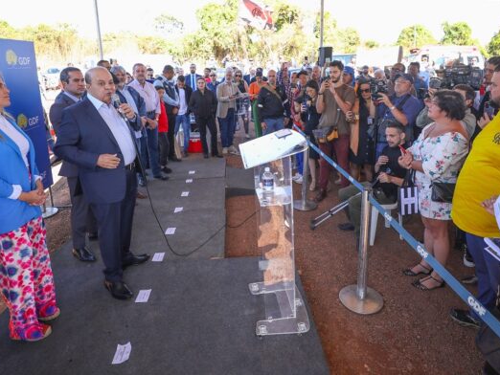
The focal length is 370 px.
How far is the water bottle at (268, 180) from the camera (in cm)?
265.1
